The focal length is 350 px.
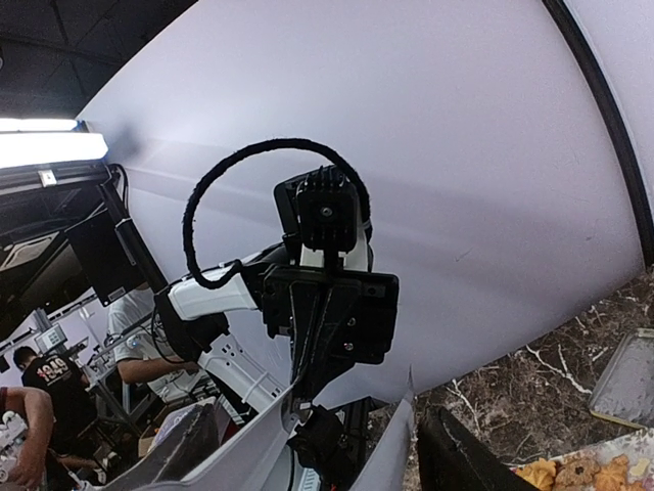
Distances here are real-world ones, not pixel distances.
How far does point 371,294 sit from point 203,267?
0.544m

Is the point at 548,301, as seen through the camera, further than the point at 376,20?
Yes

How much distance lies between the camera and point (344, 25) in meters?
0.548

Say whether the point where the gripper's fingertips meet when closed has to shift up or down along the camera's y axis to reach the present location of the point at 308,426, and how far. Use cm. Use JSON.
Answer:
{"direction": "down", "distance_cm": 22.5}

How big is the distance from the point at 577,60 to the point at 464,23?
244mm

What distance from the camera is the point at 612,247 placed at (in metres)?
0.555

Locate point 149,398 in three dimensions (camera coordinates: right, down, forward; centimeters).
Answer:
(-176.0, 159.1, 315.0)

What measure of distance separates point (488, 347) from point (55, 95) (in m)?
3.647

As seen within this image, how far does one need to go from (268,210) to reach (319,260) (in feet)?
1.370

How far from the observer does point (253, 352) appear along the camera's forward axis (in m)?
0.758

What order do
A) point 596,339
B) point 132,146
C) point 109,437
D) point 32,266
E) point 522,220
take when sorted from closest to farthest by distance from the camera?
1. point 596,339
2. point 522,220
3. point 132,146
4. point 109,437
5. point 32,266

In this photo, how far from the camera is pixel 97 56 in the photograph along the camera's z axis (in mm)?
2440

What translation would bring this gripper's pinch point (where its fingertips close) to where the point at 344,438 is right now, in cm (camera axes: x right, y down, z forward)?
(5.3, 32.5, 52.5)

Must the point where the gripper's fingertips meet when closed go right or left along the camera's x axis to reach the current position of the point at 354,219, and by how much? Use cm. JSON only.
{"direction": "right", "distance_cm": 2.2}

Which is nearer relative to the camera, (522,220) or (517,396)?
(517,396)

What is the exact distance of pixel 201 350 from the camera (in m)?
0.508

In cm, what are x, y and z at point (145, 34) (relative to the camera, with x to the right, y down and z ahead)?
(-163.1, -200.9, 262.9)

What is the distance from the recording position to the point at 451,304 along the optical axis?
64.8 centimetres

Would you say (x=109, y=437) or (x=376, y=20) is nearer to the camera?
(x=376, y=20)

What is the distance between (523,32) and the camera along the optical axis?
49.5cm

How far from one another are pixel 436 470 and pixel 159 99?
30.22 inches

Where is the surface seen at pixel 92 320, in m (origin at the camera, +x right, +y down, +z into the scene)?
(-2.581, 0.850, 3.390)

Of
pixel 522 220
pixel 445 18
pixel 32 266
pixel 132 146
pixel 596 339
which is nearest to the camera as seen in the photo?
pixel 596 339

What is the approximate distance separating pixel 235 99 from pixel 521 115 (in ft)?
1.768

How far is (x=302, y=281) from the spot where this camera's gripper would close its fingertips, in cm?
15.1

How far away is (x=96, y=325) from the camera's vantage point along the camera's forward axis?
338.7 centimetres

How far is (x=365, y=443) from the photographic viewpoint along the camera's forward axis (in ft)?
1.955
